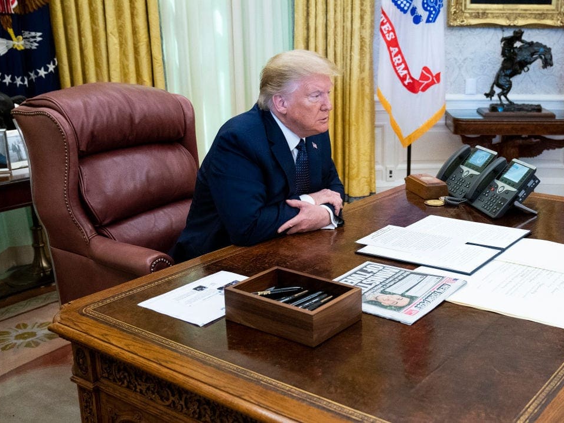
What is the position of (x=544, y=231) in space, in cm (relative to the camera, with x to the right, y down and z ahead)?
(84, 7, 189)

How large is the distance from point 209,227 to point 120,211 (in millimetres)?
414

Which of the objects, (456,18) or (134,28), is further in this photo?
(456,18)

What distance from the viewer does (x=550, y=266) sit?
1558mm

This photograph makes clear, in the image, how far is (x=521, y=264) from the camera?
1.58 m

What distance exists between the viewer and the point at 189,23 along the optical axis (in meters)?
4.22

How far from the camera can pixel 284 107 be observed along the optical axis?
2074 mm

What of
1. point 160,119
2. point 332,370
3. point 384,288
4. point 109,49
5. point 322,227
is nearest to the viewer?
point 332,370

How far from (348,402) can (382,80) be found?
3.79 metres

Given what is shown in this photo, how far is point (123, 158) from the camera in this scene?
2.37 m

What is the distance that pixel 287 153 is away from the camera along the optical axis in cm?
206

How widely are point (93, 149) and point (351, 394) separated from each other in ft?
5.33

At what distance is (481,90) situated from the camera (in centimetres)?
485

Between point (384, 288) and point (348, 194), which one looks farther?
point (348, 194)

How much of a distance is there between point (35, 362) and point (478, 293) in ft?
6.81

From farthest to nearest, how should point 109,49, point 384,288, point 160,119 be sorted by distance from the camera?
1. point 109,49
2. point 160,119
3. point 384,288

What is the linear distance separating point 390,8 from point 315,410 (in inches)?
153

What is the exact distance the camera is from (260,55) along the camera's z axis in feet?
14.9

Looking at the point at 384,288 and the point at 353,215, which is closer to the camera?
the point at 384,288

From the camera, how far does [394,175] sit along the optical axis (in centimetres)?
508

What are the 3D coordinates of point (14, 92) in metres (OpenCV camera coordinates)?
(-1.57, -0.70, 3.51)

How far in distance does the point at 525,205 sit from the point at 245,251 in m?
1.11

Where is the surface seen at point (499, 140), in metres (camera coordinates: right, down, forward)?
(1.79, -0.58, 4.88)
